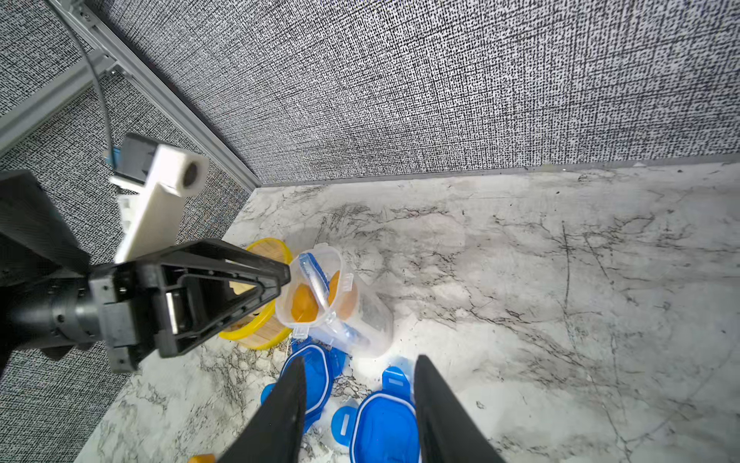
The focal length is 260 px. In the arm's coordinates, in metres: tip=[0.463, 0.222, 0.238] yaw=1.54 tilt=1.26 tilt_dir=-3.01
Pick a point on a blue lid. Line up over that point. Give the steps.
Blue lid: pixel (384, 425)
Where the gripper would land: (473, 442)
Gap right in the picture ≈ -0.088 m
Gap up in the picture ≈ 0.016 m
Picture right, in the arm's axes = (cos(yaw), sin(yaw)) = (cos(1.54), sin(1.54)) = (0.031, 1.000)
Picture up, in the arm's axes = (-sin(yaw), cos(yaw)) = (-1.000, 0.031)
Move = gap right × picture right + gap up × picture up = -0.088 × (0.031, 1.000) + 0.016 × (-1.000, 0.031) = (-0.019, -0.088) m
Target = tip + move = (0.463, 0.222) + (-0.019, -0.088) = (0.444, 0.134) m
Distance to move = √((-0.019)² + (-0.088)²) = 0.090 m
Lined up before the move (within 0.02 m)? 0.090 ≥ 0.02, so no
